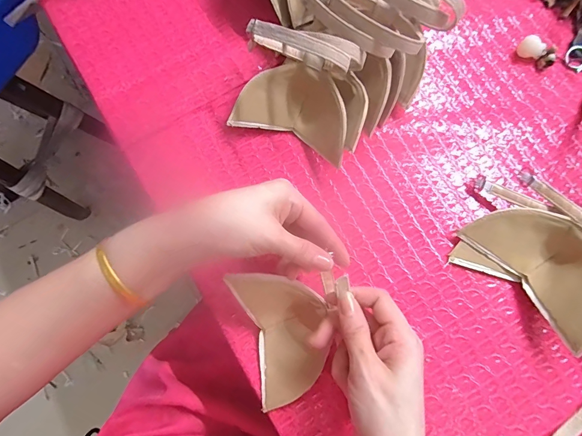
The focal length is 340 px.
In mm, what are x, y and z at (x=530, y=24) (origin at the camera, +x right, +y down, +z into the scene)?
(258, -209, 367)

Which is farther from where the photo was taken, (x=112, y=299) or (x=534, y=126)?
(x=534, y=126)

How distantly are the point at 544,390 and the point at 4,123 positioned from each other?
1.670 m

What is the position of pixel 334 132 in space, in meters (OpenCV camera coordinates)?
(0.040, -0.077, 0.306)

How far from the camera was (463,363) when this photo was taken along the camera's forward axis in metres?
0.291

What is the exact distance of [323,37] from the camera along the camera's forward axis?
261 mm

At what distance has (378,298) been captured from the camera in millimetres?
242

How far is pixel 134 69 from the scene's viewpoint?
36.2 cm

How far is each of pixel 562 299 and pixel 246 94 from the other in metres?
0.322

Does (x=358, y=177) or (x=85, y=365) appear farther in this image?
(x=85, y=365)

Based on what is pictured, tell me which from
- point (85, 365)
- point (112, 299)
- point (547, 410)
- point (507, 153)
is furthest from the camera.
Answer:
point (85, 365)

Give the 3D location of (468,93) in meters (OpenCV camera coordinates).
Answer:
(0.184, -0.129, 0.353)

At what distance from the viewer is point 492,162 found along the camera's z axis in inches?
13.13

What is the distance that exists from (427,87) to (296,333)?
0.918 ft

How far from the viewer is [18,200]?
3.898 feet

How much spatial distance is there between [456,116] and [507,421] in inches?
10.93

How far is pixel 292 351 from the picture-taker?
0.289 m

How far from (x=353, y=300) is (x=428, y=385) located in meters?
0.118

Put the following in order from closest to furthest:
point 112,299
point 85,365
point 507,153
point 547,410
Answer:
point 112,299
point 547,410
point 507,153
point 85,365

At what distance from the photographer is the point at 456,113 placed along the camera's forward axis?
344mm

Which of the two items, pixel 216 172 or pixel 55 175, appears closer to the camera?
pixel 216 172

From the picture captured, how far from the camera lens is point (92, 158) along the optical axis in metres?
1.129

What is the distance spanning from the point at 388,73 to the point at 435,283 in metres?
0.194
